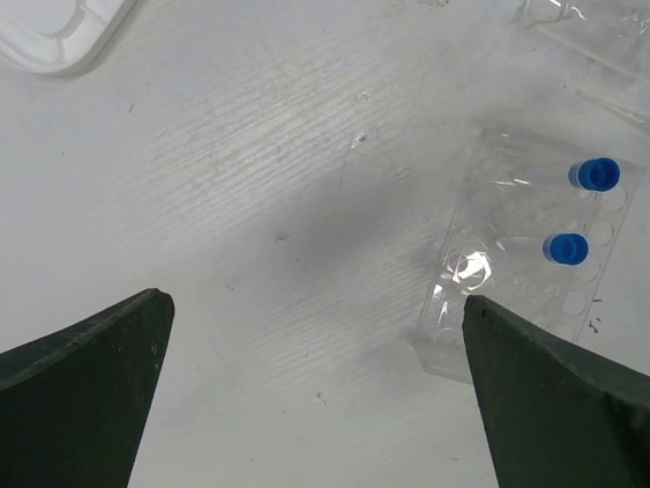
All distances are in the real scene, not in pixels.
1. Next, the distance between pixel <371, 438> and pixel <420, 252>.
119 millimeters
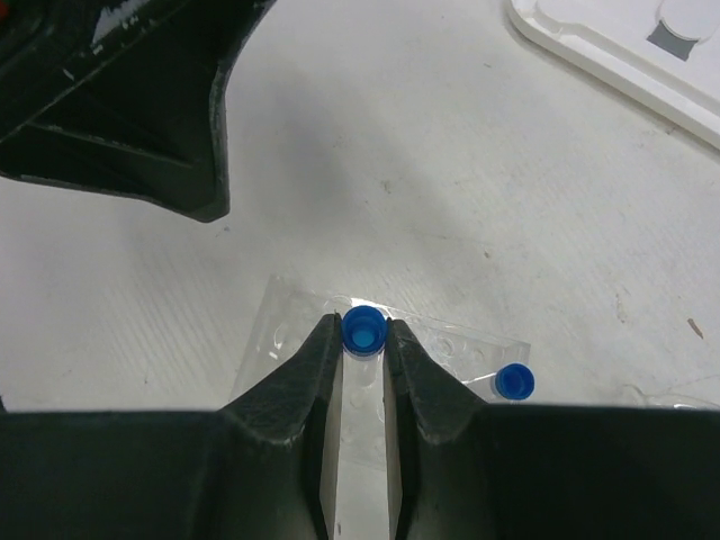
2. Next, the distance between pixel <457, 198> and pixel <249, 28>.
206 millimeters
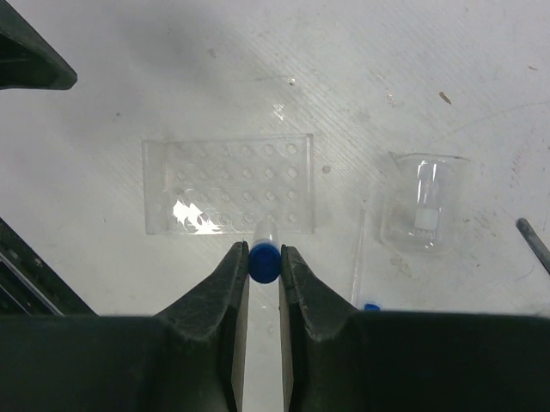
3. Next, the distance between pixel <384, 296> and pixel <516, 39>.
230 millimeters
